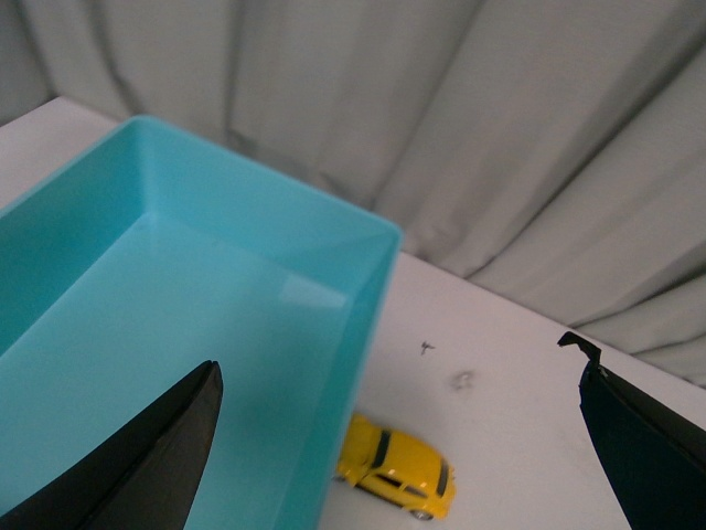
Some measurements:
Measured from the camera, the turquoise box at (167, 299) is 37.9 cm away.
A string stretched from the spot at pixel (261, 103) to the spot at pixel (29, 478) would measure 33.2 cm.
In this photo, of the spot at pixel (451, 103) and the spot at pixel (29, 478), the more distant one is the spot at pixel (451, 103).
